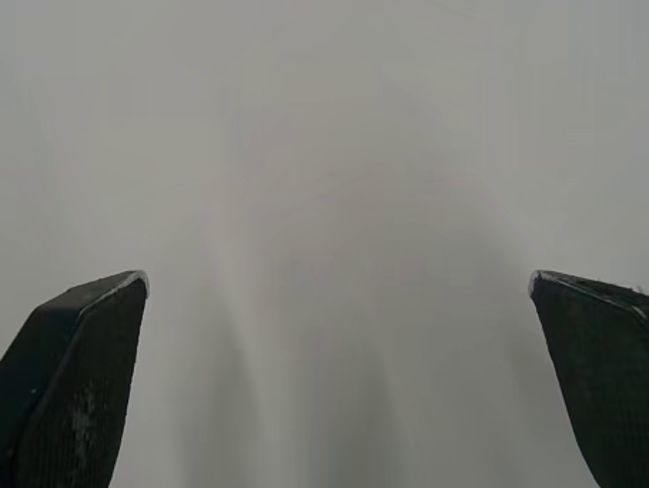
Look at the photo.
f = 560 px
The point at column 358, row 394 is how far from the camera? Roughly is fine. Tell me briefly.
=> Approximately 14 cm.
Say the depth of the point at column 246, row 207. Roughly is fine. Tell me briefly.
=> Approximately 16 cm.
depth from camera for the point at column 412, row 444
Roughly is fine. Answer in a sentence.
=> It's roughly 13 cm from the lens.
